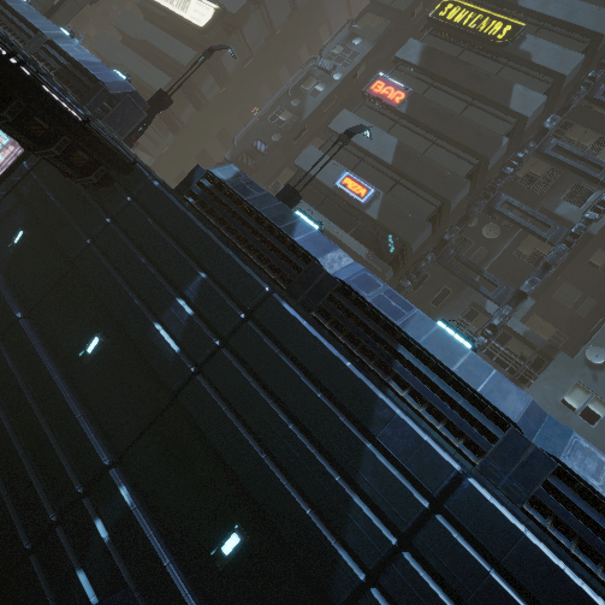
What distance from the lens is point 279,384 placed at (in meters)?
9.13

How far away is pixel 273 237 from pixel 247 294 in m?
1.94

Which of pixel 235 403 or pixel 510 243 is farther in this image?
pixel 510 243

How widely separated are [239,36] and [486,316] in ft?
103

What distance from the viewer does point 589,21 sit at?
19813mm

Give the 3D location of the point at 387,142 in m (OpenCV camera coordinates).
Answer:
(4.83, -9.01, 21.41)

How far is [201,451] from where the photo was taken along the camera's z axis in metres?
9.46

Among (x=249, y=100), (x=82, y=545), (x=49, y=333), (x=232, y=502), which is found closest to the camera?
(x=232, y=502)

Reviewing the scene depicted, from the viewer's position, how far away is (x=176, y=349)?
10319 mm

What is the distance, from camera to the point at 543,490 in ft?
24.1

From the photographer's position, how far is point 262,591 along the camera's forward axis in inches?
321

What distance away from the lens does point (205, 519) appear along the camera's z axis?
8960 mm

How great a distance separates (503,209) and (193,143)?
29.1 m

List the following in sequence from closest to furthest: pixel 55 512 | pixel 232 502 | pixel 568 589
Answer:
pixel 568 589, pixel 232 502, pixel 55 512

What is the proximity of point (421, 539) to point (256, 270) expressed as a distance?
289 inches

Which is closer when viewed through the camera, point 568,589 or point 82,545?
point 568,589

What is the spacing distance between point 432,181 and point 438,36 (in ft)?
33.4

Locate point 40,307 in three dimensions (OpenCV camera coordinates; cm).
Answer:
(-831, 14, 1253)

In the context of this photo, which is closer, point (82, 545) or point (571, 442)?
point (571, 442)

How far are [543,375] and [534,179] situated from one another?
11090 mm

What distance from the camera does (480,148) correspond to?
64.3ft

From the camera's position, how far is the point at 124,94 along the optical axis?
16.0m

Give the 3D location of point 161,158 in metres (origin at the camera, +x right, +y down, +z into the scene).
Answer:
(-12.84, -13.26, 35.63)
